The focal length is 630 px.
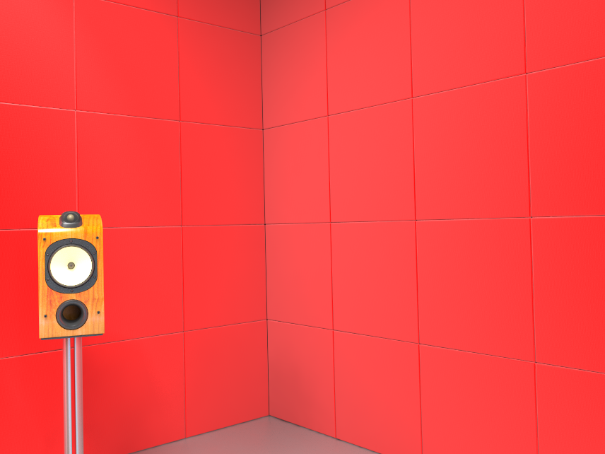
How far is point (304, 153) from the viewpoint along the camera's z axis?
305cm

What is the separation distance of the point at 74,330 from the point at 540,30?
1863 millimetres

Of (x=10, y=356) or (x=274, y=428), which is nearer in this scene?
(x=10, y=356)

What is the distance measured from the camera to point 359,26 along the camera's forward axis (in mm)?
2762

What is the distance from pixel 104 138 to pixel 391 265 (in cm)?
135

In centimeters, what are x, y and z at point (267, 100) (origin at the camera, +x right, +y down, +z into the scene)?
(-18, -66, 327)

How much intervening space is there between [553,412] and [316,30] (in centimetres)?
193

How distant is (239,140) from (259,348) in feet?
3.54

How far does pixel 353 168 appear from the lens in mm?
2809

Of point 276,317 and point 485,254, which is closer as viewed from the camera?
point 485,254

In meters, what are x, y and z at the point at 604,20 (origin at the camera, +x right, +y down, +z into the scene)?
(0.95, -0.65, 1.97)

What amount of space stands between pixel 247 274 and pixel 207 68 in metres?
1.05

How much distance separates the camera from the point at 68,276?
6.83 ft

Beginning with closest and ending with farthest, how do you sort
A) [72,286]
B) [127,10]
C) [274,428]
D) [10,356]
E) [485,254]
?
[72,286], [485,254], [10,356], [127,10], [274,428]

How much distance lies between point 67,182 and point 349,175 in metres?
1.22

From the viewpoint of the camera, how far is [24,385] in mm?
2497

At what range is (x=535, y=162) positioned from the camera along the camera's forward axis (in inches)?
84.8

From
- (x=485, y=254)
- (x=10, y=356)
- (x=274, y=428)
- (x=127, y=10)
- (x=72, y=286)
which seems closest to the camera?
(x=72, y=286)

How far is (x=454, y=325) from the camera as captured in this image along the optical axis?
7.93 feet

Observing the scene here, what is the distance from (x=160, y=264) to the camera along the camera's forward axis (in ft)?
9.50

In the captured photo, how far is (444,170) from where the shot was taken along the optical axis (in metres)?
2.44

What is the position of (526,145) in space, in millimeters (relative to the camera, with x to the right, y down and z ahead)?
(778, -284, 2178)

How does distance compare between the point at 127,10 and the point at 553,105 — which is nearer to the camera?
the point at 553,105
